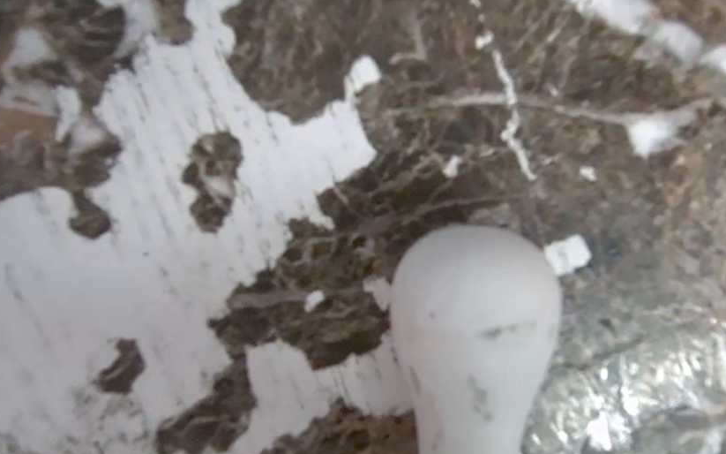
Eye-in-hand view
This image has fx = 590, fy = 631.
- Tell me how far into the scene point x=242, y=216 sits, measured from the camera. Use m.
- 0.098 m.
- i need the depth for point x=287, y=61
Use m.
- 0.096 m.
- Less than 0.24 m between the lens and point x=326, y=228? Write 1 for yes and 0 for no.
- 1
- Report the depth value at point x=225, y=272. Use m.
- 0.099 m.
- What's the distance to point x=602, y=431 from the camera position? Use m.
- 0.101 m.
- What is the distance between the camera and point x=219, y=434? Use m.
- 0.102 m.
